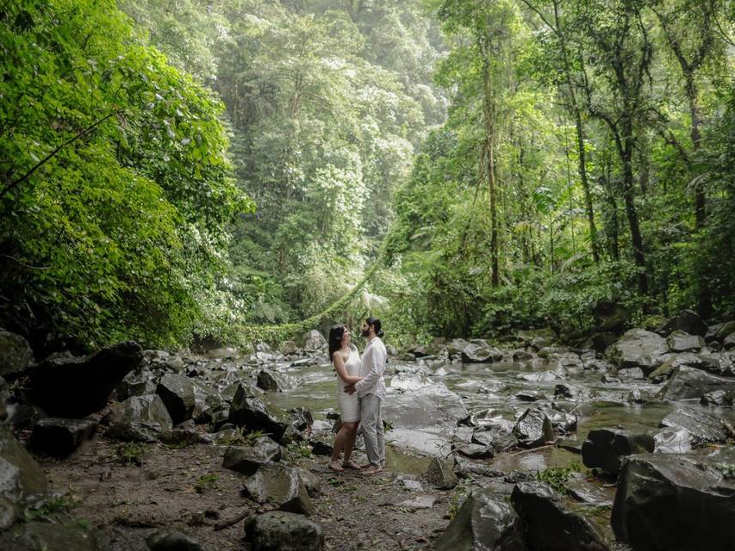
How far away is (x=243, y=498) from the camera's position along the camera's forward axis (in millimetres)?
4272

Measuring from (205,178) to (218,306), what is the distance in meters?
10.3

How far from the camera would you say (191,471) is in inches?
191

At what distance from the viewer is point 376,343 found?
18.1 feet

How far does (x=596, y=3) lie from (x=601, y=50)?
135 cm

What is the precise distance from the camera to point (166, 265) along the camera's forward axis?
8.27 m

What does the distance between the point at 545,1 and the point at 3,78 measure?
16.6 m

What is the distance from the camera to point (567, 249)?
20.1 m

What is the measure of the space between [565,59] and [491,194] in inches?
201

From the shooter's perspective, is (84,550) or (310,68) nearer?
(84,550)

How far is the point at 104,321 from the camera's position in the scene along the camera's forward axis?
778 centimetres

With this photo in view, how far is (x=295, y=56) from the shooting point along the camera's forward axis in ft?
106

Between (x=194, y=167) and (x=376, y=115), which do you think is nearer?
(x=194, y=167)

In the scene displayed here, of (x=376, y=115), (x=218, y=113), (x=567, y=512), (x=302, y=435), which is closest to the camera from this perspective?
(x=567, y=512)

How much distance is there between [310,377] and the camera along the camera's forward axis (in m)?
13.9

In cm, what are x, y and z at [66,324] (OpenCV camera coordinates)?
(-403, 65, 708)

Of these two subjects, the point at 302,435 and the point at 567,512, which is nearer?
the point at 567,512

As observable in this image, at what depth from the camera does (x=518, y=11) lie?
1885cm

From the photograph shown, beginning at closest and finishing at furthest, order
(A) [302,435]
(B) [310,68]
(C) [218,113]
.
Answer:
1. (A) [302,435]
2. (C) [218,113]
3. (B) [310,68]

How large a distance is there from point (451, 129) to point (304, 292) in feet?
39.8

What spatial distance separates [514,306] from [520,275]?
1.62 metres

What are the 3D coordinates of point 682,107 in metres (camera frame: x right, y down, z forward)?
(11.20, -5.98, 17.98)

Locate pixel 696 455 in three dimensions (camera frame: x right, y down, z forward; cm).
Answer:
(248, 135, 381)
